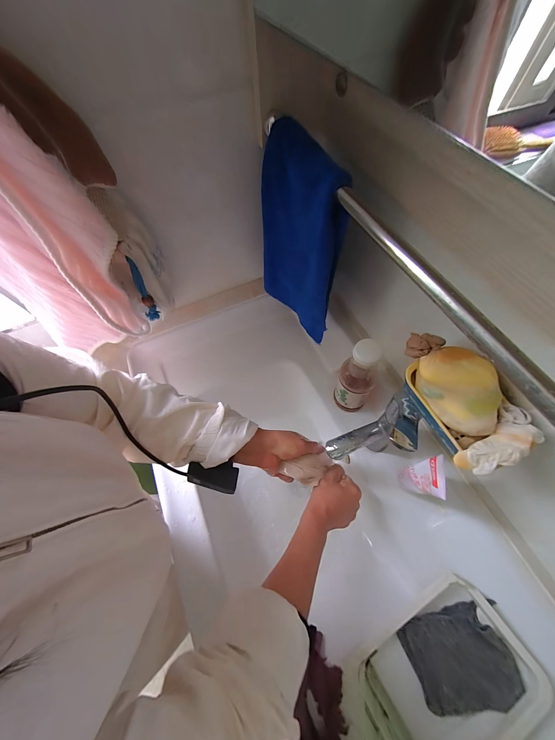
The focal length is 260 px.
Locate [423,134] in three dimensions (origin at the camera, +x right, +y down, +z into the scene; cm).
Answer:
(13.1, -21.1, 23.7)

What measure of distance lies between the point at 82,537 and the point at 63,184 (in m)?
0.306

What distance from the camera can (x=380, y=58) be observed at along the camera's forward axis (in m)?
0.363

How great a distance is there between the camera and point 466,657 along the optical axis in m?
0.342

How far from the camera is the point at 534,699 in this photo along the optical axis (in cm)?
31.3

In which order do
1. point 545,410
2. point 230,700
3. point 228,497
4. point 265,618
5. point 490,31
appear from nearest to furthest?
point 545,410 → point 230,700 → point 265,618 → point 490,31 → point 228,497

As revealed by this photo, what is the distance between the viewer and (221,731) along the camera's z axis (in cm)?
18.4

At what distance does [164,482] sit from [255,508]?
19.6 cm

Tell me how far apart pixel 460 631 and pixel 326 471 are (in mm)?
273

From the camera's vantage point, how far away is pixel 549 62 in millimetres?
611

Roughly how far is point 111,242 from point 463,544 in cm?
63.5

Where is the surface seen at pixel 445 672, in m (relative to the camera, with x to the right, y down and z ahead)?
(0.222, 0.399, 0.335)

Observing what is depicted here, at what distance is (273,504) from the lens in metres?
0.546

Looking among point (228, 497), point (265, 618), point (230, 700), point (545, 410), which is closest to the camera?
point (545, 410)

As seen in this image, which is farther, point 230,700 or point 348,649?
point 348,649

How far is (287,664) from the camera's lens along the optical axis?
238 millimetres

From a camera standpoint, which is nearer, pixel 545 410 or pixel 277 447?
pixel 545 410

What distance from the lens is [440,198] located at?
10.07 inches

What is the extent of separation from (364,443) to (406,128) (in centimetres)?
37.1

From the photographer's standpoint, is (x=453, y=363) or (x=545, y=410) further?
(x=453, y=363)

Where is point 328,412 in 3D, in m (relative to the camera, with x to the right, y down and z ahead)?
(0.116, 0.096, 0.583)

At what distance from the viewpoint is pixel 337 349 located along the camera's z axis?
56.7 centimetres

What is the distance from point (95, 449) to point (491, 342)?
1.112 ft
